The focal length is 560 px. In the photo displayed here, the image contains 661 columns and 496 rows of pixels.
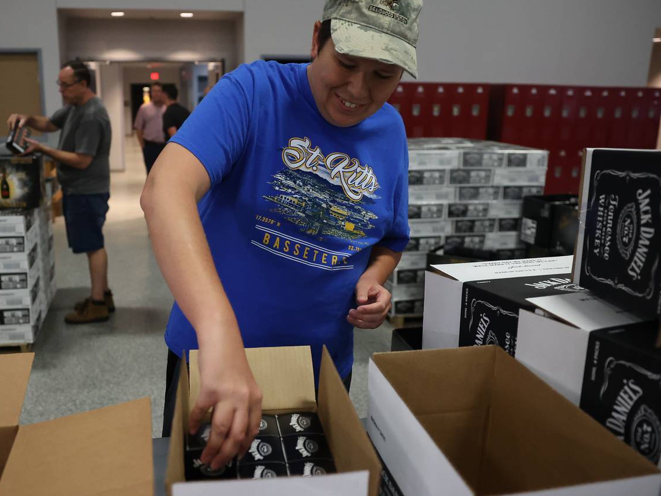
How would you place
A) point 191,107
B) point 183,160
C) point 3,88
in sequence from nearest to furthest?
point 183,160
point 3,88
point 191,107

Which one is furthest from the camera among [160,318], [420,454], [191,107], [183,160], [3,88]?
[191,107]

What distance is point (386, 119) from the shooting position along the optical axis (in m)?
1.30

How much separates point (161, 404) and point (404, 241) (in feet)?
6.64

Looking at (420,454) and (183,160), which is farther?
(183,160)

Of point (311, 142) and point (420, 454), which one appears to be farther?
point (311, 142)

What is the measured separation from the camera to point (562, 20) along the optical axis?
774cm

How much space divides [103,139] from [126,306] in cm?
131

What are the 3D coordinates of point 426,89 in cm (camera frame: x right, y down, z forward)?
(109, -181, 648)

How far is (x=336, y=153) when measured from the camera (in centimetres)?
121

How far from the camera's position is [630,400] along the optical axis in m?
0.76

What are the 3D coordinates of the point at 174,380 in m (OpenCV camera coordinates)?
(-0.30, 0.25, 1.05)

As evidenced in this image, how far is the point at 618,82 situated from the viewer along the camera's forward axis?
318 inches

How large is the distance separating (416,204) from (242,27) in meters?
4.53

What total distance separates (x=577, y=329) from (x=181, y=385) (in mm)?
571

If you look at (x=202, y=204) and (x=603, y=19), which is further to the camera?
(x=603, y=19)

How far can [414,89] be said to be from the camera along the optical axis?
21.2ft

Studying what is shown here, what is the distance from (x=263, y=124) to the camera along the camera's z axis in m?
1.17

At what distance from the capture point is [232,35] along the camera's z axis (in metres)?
8.05

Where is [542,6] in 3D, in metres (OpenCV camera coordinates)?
(2.83, -3.23, 7.64)

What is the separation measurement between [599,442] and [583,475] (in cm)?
7

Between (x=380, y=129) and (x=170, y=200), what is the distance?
0.59 meters

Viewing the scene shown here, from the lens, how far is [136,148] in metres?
16.6
